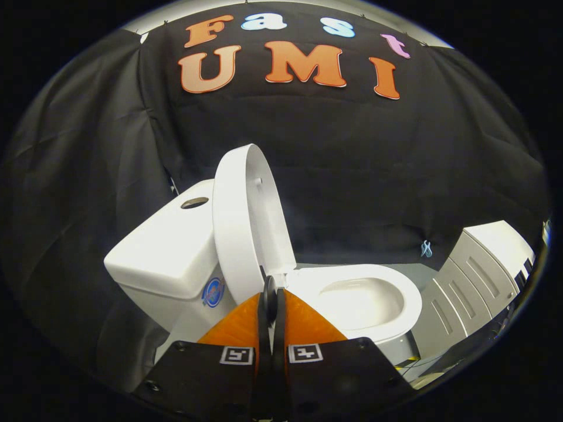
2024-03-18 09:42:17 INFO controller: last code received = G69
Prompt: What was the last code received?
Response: G69

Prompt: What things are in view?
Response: A white toilet, a black cloth backdrop with colorful letters, a white slatted unit, and a gripper with orange fingers.

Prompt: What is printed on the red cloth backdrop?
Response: The backdrop is black, with "Fast UMI" letters.

Prompt: Compare the depth of the toilet seat near 407,293 and the small clip near 426,248; which is closer to the camera?
Response: toilet seat

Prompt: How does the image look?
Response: It is a fairly clear, evenly lit fisheye view with dark, rounded edges.

Prompt: I'm wondering how far the round sticker near 213,292 is from the tank near 166,247. Report lengths in centimetres.
Response: 8.5

